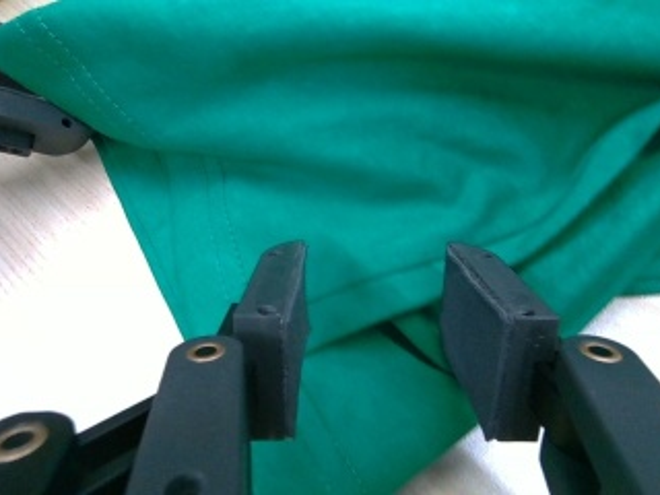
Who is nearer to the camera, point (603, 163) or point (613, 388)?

point (613, 388)

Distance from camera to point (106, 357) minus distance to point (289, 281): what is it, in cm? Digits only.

5

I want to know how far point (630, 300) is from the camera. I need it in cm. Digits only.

12

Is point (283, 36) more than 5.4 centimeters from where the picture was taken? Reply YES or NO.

YES

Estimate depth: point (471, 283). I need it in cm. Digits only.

8

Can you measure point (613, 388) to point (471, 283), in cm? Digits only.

3

